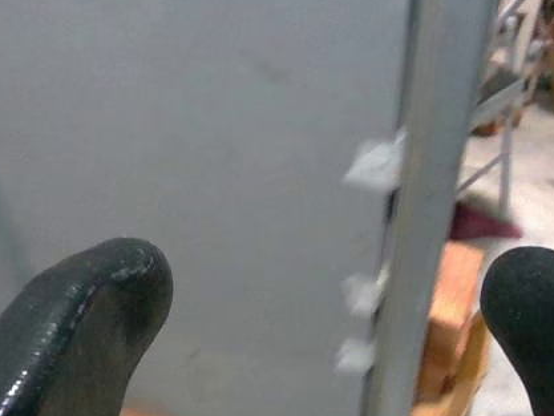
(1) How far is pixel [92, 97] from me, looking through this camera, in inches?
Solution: 16.5
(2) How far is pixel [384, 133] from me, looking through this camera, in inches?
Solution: 13.6
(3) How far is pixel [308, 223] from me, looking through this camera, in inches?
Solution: 16.2
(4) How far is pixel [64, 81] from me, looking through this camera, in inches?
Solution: 16.6
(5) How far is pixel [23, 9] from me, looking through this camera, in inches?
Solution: 15.6
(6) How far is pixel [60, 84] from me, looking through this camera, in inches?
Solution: 16.7
